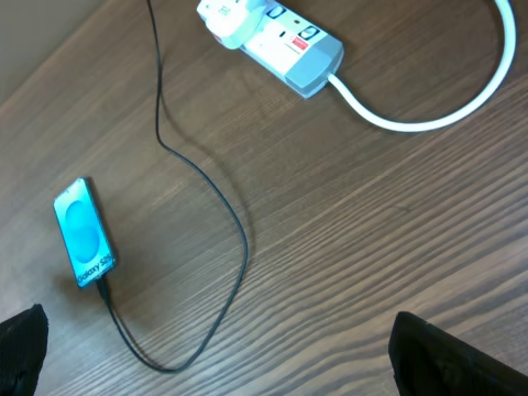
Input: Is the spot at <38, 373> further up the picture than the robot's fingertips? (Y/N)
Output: N.
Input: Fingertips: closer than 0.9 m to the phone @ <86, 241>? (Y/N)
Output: Y
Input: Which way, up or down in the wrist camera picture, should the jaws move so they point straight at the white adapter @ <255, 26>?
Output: Shift up, then it points at the white adapter @ <255, 26>.
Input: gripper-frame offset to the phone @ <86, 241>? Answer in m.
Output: In the end effector's own frame, reaching the phone @ <86, 241> takes a move of 0.180 m left, 0.181 m down and 0.336 m forward.
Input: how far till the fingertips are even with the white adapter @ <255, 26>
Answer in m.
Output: About 0.386 m, forward only.
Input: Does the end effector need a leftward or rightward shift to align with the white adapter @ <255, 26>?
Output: The answer is right.
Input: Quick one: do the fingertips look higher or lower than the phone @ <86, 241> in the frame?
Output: The fingertips are lower in the frame.
